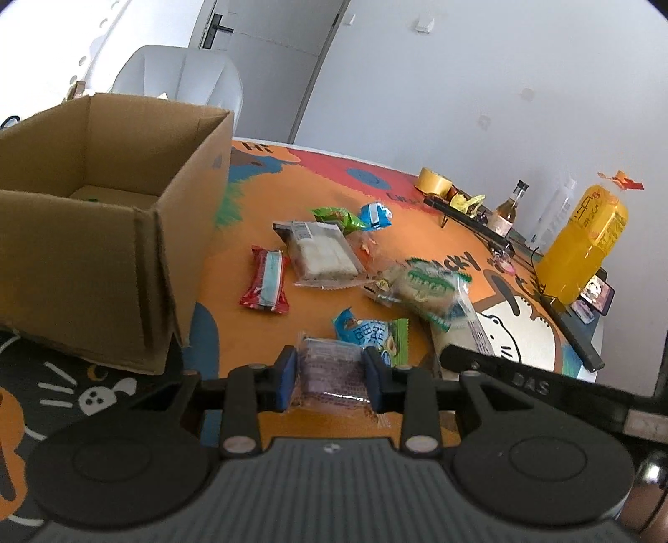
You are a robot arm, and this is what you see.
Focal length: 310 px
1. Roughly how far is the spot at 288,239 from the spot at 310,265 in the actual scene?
about 40 millimeters
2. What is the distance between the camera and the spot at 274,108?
about 1751 millimeters
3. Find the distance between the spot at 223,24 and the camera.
about 1207 millimeters
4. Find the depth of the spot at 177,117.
about 213 millimeters
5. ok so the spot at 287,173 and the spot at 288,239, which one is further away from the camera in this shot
the spot at 287,173
